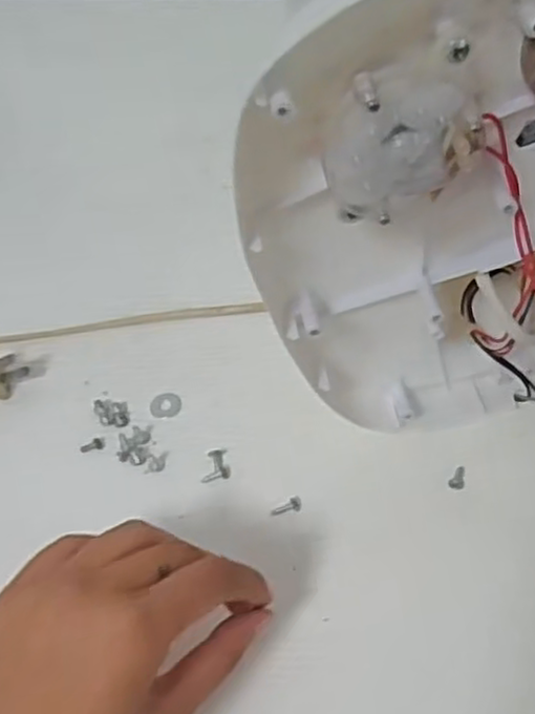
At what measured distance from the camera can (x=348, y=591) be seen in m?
0.33

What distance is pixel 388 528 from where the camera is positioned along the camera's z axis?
0.34 metres

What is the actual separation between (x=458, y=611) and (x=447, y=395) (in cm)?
11.3

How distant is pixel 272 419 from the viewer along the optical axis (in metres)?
0.40

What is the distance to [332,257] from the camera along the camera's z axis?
30.8 cm

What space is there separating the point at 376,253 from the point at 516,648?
178mm

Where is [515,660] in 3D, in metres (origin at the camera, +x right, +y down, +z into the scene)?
(0.105, 0.129, 0.294)

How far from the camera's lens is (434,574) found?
1.071 ft

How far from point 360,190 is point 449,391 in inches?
6.46

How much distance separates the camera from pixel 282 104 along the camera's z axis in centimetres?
22.9

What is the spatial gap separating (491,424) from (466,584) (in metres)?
0.09

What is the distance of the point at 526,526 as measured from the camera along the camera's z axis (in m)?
0.33

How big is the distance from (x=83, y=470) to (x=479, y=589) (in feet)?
0.67

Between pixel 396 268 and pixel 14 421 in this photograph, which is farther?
pixel 14 421

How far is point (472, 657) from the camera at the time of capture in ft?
0.99

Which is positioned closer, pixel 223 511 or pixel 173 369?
pixel 223 511

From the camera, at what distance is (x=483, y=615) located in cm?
31.0

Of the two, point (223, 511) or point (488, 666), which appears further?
point (223, 511)

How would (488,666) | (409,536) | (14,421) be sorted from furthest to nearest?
(14,421)
(409,536)
(488,666)

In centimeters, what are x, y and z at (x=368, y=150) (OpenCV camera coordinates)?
(3.2, -6.2, 23.3)

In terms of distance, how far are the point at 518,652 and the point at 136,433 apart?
0.708 feet

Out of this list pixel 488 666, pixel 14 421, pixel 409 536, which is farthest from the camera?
pixel 14 421

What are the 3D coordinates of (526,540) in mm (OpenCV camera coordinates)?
(120, 86, 326)
